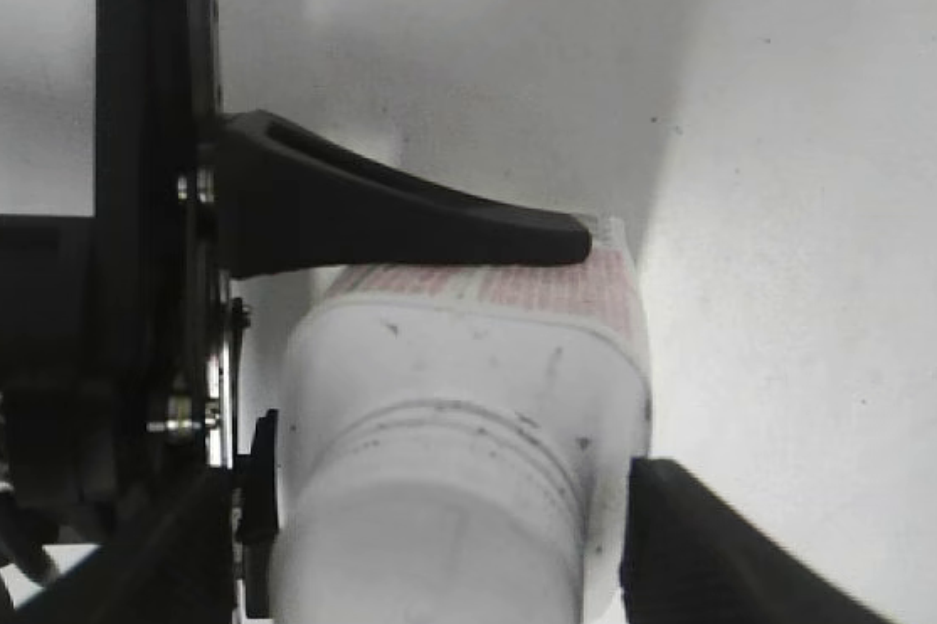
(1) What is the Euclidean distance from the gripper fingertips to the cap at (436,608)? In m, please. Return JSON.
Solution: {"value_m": 0.025}
